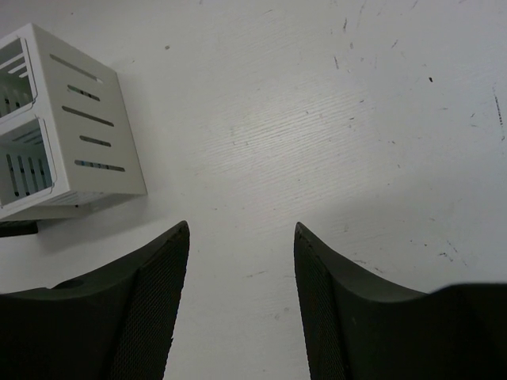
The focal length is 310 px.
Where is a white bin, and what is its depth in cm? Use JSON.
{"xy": [69, 158], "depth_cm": 31.4}
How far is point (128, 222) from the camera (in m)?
0.43
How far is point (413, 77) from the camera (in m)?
0.34
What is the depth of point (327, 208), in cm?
35.8
